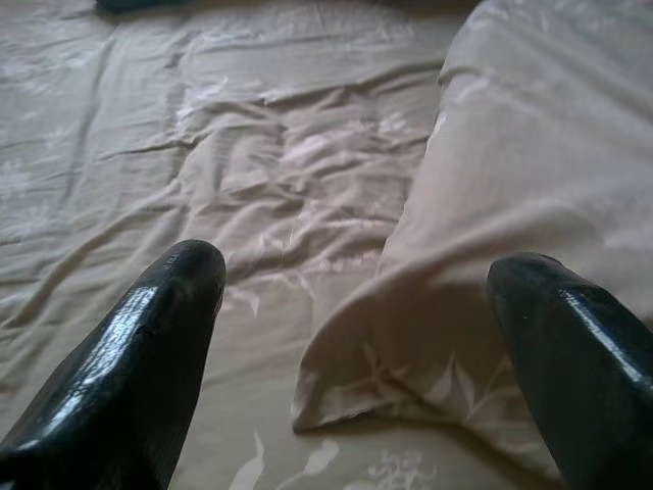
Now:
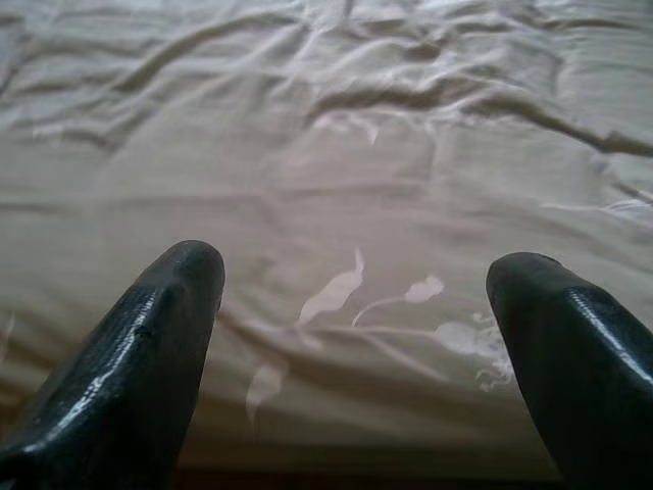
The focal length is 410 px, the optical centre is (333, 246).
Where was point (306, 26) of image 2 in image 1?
[185, 205]
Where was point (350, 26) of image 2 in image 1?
[222, 198]
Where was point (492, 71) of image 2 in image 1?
[350, 211]
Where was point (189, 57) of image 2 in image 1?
[79, 270]
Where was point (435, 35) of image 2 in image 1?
[297, 186]
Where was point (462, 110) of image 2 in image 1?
[330, 258]
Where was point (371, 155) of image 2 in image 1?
[257, 327]
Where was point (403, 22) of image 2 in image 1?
[267, 185]
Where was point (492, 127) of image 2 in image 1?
[358, 266]
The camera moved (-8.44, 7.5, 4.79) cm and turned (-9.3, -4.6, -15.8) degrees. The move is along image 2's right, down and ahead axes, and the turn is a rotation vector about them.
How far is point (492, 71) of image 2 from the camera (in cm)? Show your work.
Same point in image 1: (350, 211)
Lens distortion: small
With the camera's turn undone = (350, 211) rotated by (9.3, 4.6, 15.8) degrees = (402, 154)
Shift in x = 402 − 492 = -90 px
Pixels from centre = 402 − 333 = 69 px
Depth = (focal length × move right − pixels from centre × move ahead) ÷ shift = (410 × (-8.44) − 69 × 4.79) ÷ (-90) = (-3460.4 − 330.51) ÷ (-90) = -3790.91 ÷ (-90) = 42.1 cm
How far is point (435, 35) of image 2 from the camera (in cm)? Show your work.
Same point in image 1: (297, 186)
Lens distortion: small
With the camera's turn undone = (297, 186) rotated by (9.3, 4.6, 15.8) degrees = (357, 113)
Shift in x = 357 − 435 = -78 px
Pixels from centre = 357 − 333 = 24 px
Depth = (focal length × move right − pixels from centre × move ahead) ÷ shift = (410 × (-8.44) − 24 × 4.79) ÷ (-78) = (-3460.4 − 114.96) ÷ (-78) = -3575.36 ÷ (-78) = 45.8 cm
